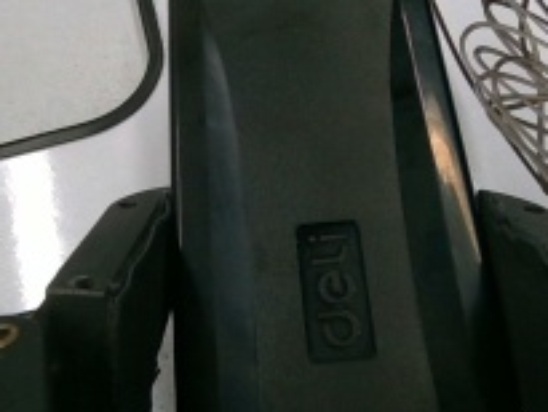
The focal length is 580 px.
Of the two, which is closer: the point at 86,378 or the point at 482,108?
the point at 86,378

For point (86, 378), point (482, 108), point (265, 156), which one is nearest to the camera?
point (86, 378)

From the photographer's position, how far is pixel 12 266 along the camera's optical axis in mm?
121

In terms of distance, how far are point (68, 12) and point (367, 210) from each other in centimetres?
10.5

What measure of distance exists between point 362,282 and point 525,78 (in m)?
0.082

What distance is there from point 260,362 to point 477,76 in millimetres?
92

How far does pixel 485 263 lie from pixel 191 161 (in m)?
0.045

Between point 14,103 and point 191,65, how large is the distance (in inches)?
2.62

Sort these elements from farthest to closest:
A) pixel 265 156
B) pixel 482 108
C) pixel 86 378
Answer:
pixel 482 108
pixel 265 156
pixel 86 378

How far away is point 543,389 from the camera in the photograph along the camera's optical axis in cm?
7.0

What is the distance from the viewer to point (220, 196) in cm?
8.4

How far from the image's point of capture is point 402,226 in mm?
82

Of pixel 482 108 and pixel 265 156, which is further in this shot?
pixel 482 108

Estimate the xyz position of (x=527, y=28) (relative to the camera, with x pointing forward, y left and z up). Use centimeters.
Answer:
(14.0, -6.1, 4.3)

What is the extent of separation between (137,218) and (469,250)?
4.7 centimetres

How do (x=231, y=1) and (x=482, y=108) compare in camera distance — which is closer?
(x=231, y=1)

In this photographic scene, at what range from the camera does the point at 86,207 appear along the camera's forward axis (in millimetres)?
126

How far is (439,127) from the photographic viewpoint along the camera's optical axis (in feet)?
0.288

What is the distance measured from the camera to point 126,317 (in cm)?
6.7

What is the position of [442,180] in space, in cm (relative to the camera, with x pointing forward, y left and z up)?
(8.5, -2.4, 0.4)

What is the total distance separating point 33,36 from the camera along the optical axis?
0.144m

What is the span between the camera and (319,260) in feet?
0.264

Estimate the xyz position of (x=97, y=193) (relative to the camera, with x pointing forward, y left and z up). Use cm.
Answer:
(12.7, 3.9, 0.3)
